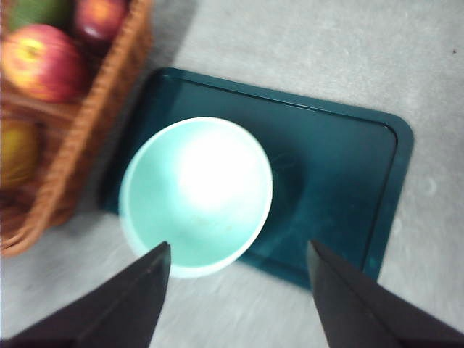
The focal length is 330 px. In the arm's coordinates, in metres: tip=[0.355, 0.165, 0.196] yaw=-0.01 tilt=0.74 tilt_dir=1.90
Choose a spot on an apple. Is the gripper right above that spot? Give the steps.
Apple: pixel (38, 63)
Spot straight below the gripper: (293, 269)
Offset right in the picture ~ -0.213 m
Offset up in the picture ~ 0.178 m
Picture right, in the arm's axes = (cos(yaw), sin(yaw)) = (cos(-0.01), sin(-0.01)) = (1.000, -0.010)
Picture up, in the arm's axes = (-sin(yaw), cos(yaw)) = (0.010, 1.000)
Move = offset right * picture right + offset up * picture up = -0.213 * (1.000, -0.010) + 0.178 * (0.010, 1.000) = (-0.211, 0.180) m
Target = tip + move = (0.355, 0.165) + (-0.211, 0.180) = (0.144, 0.345) m
Length of the move = sqrt((-0.211)**2 + 0.180**2) = 0.277 m
Lined up (within 0.02 m)? 0.277 >= 0.02, so no
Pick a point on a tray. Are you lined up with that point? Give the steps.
Tray: pixel (341, 182)
Spot straight below the gripper: (293, 269)
Offset right in the picture ~ 0.044 m
Offset up in the picture ~ 0.071 m
Picture right, in the arm's axes = (cos(yaw), sin(yaw)) = (cos(-0.01), sin(-0.01)) = (1.000, -0.010)
Picture up, in the arm's axes = (-sin(yaw), cos(yaw)) = (0.010, 1.000)
Move = offset right * picture right + offset up * picture up = 0.044 * (1.000, -0.010) + 0.071 * (0.010, 1.000) = (0.045, 0.071) m
Target = tip + move = (0.355, 0.165) + (0.045, 0.071) = (0.400, 0.236) m
Length of the move = sqrt(0.045**2 + 0.071**2) = 0.084 m
Lined up (within 0.02 m)? 0.084 >= 0.02, so no
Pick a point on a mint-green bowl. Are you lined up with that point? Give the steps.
Mint-green bowl: pixel (196, 194)
Spot straight below the gripper: (293, 269)
Offset right in the picture ~ -0.086 m
Offset up in the picture ~ 0.066 m
Picture right, in the arm's axes = (cos(yaw), sin(yaw)) = (cos(-0.01), sin(-0.01)) = (1.000, -0.010)
Picture up, in the arm's axes = (-sin(yaw), cos(yaw)) = (0.010, 1.000)
Move = offset right * picture right + offset up * picture up = -0.086 * (1.000, -0.010) + 0.066 * (0.010, 1.000) = (-0.085, 0.067) m
Target = tip + move = (0.355, 0.165) + (-0.085, 0.067) = (0.270, 0.232) m
Length of the move = sqrt((-0.085)**2 + 0.067**2) = 0.108 m
Lined up (within 0.02 m)? 0.108 >= 0.02, so no
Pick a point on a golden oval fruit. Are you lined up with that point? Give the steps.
Golden oval fruit: pixel (16, 152)
Spot straight below the gripper: (293, 269)
Offset right in the picture ~ -0.246 m
Offset up in the picture ~ 0.103 m
Picture right, in the arm's axes = (cos(yaw), sin(yaw)) = (cos(-0.01), sin(-0.01)) = (1.000, -0.010)
Picture up, in the arm's axes = (-sin(yaw), cos(yaw)) = (0.010, 1.000)
Move = offset right * picture right + offset up * picture up = -0.246 * (1.000, -0.010) + 0.103 * (0.010, 1.000) = (-0.245, 0.105) m
Target = tip + move = (0.355, 0.165) + (-0.245, 0.105) = (0.110, 0.270) m
Length of the move = sqrt((-0.245)**2 + 0.105**2) = 0.267 m
Lined up (within 0.02 m)? 0.267 >= 0.02, so no
